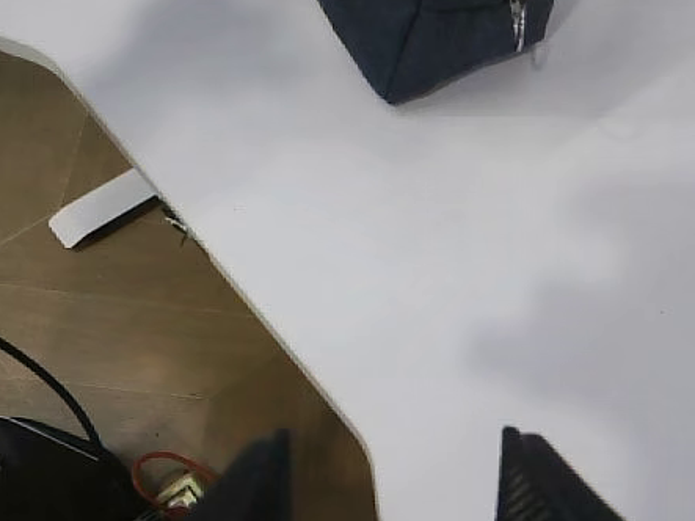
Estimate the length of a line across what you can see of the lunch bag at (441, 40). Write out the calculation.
Real size ≈ 13.3 cm
Opposite edges: (341, 40), (542, 40)
Size in the image = 542 − 341 = 201 px
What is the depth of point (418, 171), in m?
0.491
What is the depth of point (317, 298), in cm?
45.0
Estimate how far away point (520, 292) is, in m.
0.467
